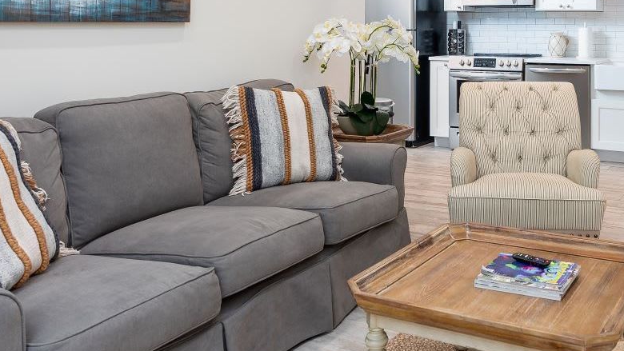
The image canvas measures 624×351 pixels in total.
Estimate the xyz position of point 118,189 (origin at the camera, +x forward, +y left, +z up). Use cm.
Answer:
(271, 66, -4)

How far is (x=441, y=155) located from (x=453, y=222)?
3717 millimetres

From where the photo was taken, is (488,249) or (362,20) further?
(362,20)

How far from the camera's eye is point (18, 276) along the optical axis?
6.89 ft

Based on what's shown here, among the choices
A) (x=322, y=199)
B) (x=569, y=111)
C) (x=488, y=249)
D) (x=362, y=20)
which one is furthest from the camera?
(x=362, y=20)

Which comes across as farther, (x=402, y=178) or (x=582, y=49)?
(x=582, y=49)

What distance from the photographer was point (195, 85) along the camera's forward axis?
11.7ft

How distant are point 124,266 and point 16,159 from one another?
0.46 metres

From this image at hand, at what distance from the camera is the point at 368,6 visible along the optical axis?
7.11 m

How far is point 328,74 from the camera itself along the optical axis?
453cm

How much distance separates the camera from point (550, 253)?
237cm

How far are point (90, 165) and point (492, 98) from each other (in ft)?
6.63

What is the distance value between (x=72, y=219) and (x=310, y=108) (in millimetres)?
1134

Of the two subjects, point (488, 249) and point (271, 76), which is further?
point (271, 76)

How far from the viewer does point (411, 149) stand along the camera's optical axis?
7.02 metres

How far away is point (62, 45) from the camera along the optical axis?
3.00m

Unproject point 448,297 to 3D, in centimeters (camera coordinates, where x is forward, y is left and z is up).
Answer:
(200, -39, -34)

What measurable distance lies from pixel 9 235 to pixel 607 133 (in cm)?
516

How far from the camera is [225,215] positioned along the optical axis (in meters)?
2.68

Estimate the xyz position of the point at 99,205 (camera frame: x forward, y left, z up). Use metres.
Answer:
(2.66, 0.71, -0.09)

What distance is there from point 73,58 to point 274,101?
0.81 metres

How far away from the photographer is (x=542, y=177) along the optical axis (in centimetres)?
331

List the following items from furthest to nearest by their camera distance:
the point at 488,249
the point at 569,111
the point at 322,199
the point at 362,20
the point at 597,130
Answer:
1. the point at 597,130
2. the point at 362,20
3. the point at 569,111
4. the point at 322,199
5. the point at 488,249
